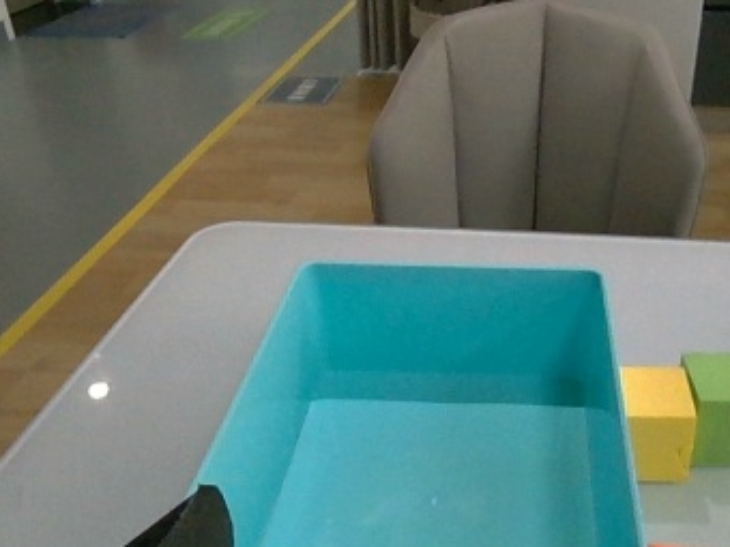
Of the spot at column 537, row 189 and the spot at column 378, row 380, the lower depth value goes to the spot at column 378, row 380.
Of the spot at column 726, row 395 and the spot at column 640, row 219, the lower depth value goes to the spot at column 726, row 395.
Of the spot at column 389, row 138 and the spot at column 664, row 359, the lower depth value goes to the spot at column 664, row 359.
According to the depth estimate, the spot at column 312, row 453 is sixty-three centimetres from the camera.
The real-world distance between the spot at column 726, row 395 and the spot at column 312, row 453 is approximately thirty centimetres.
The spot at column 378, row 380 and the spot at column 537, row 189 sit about forty-seven centimetres from each other.
